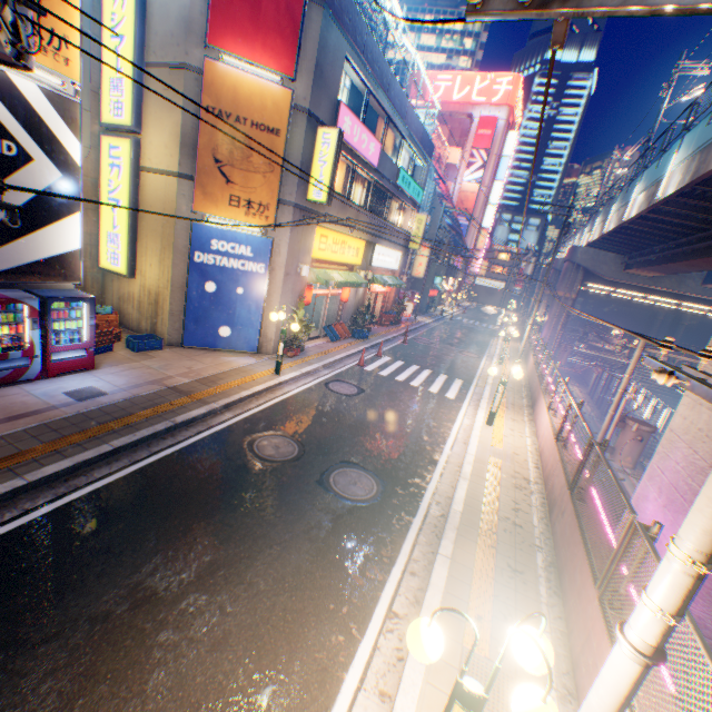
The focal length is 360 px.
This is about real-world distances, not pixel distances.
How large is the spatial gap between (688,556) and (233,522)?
590cm

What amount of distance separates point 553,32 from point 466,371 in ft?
58.6

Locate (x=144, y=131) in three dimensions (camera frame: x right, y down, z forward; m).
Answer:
(-6.93, -7.33, 11.63)

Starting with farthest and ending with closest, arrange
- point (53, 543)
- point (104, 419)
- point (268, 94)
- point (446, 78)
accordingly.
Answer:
point (446, 78)
point (268, 94)
point (104, 419)
point (53, 543)

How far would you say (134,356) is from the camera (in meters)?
11.4

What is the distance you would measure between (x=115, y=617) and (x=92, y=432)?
4.18 m

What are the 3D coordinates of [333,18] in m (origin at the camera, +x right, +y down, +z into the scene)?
(-0.76, -11.20, 11.81)

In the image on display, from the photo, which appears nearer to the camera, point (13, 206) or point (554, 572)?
point (13, 206)

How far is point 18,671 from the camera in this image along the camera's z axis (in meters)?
3.65

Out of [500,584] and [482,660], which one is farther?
[500,584]

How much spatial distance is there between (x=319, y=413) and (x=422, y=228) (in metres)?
20.0

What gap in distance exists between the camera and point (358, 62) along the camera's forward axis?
13.9 meters

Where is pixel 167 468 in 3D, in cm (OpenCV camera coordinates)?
(-371, 222, 701)

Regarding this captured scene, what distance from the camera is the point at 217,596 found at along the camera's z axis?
4.81 metres

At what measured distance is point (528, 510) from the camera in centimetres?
785

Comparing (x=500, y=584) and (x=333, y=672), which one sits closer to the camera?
(x=333, y=672)

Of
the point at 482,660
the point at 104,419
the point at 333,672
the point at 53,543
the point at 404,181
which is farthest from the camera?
the point at 404,181

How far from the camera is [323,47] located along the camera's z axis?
11.8m

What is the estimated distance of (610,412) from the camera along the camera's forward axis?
12.3m

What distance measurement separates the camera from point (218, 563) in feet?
17.3

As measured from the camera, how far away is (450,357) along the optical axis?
851 inches

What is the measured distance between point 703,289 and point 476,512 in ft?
112

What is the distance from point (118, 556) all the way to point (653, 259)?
3157 cm
